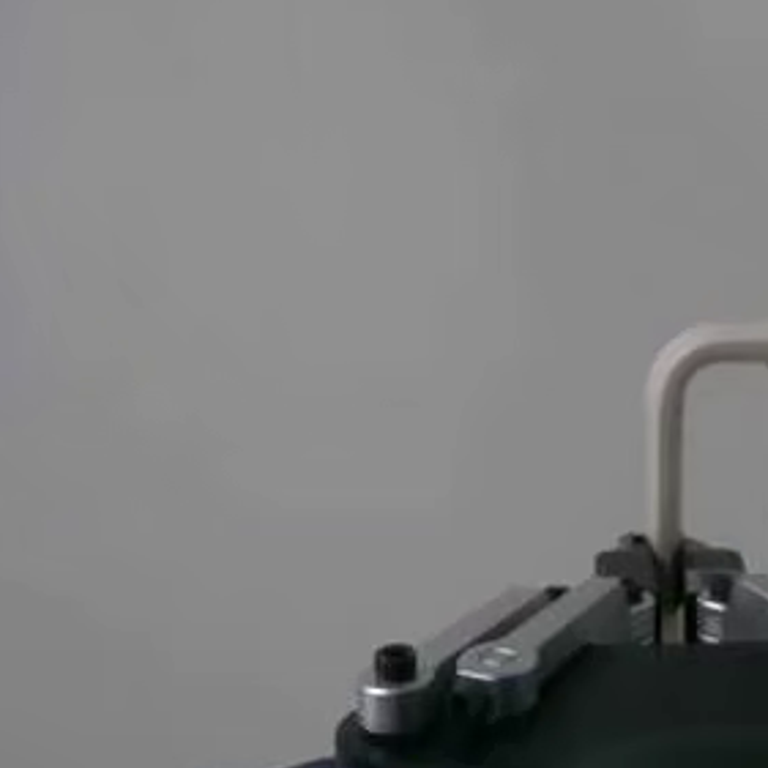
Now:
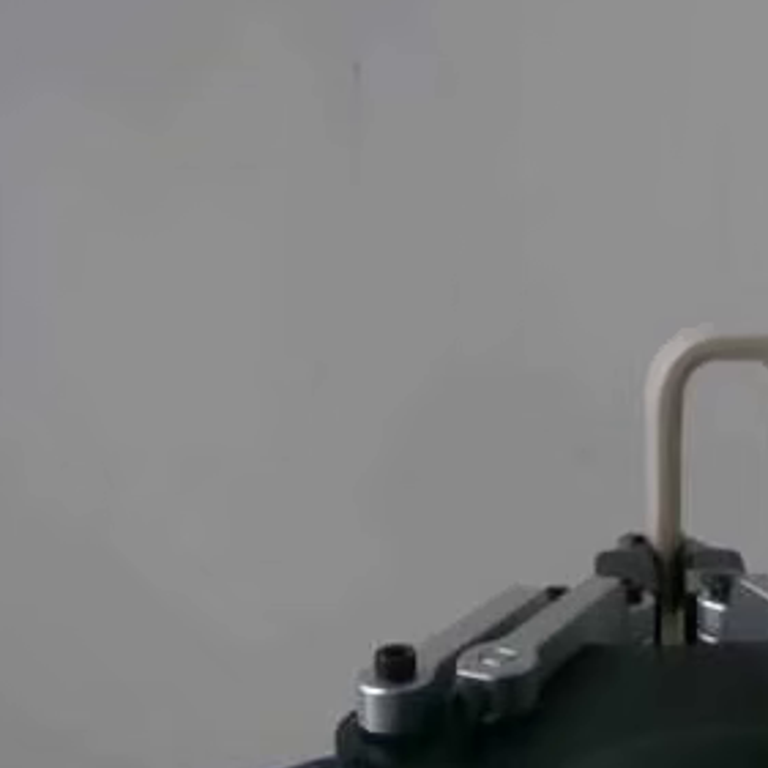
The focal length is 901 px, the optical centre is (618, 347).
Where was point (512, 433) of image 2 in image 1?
[639, 147]
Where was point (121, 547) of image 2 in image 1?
[234, 207]
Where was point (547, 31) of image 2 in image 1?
out of view
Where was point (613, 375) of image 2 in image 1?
[750, 103]
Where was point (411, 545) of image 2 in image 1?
[520, 246]
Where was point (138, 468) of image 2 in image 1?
[262, 128]
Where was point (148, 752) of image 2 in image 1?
[231, 417]
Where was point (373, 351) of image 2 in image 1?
[515, 41]
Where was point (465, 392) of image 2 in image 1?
[601, 97]
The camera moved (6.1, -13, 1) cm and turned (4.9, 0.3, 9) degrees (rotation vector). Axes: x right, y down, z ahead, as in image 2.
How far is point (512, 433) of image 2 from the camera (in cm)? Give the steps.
Match in image 1: (639, 147)
Lens distortion: small
Corrected for the turn = (639, 147) rotated by (-4.9, -0.3, -9) degrees = (609, 226)
Shift in y = 226 − 433 = -207 px
Pixels from centre = 226 − 347 = -121 px
Depth = (focal length × move down − pixels from centre × move ahead) ÷ shift = (901 × (-13) − (-121) × 1) ÷ (-207) = (-11713 − (-121)) ÷ (-207) = -11592 ÷ (-207) = 56.0 cm
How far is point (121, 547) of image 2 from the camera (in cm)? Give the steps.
Match in image 1: (234, 207)
Lens distortion: small
Corrected for the turn = (234, 207) rotated by (-4.9, -0.3, -9) degrees = (220, 346)
Shift in y = 346 − 547 = -201 px
Pixels from centre = 346 − 347 = -1 px
Depth = (focal length × move down − pixels from centre × move ahead) ÷ shift = (901 × (-13) − (-1) × 1) ÷ (-201) = (-11713 − (-1)) ÷ (-201) = -11712 ÷ (-201) = 58.3 cm
